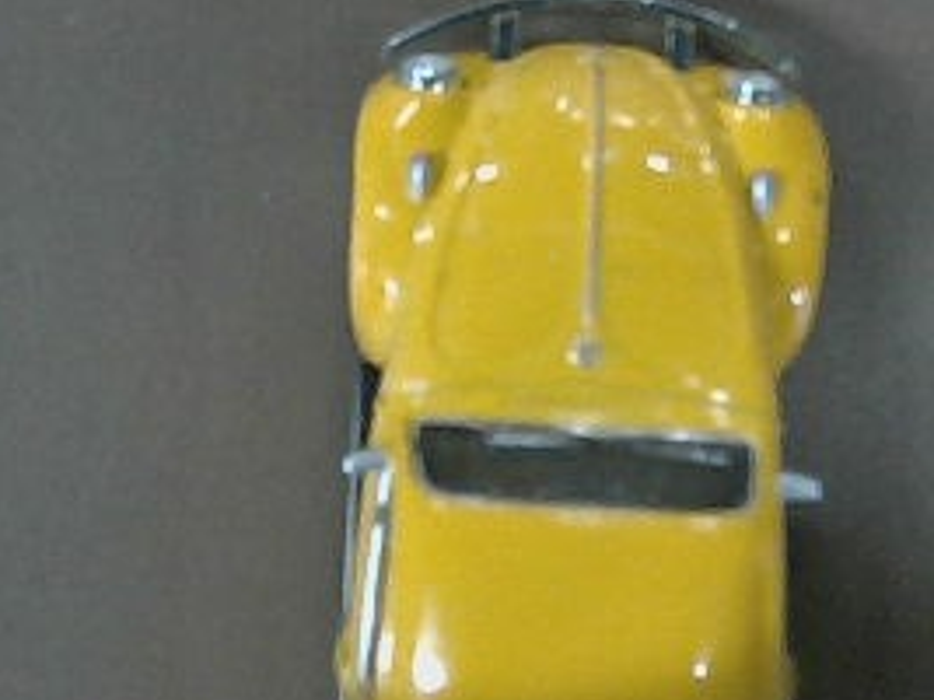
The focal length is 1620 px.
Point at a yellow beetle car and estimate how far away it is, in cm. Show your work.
Pixel: (589, 162)
Edge pixels: (352, 531), (782, 554)
Size in pixels = sqrt((782 - 352)**2 + (554 - 531)**2) = 431 px
True size ~ 3.9 cm
Distance from the camera = focal length * true size / size in pixels = 1620 * 3.9 / 431 = 14.7 cm
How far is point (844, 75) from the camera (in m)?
0.18
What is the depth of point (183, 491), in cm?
18.7
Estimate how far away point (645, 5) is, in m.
0.18
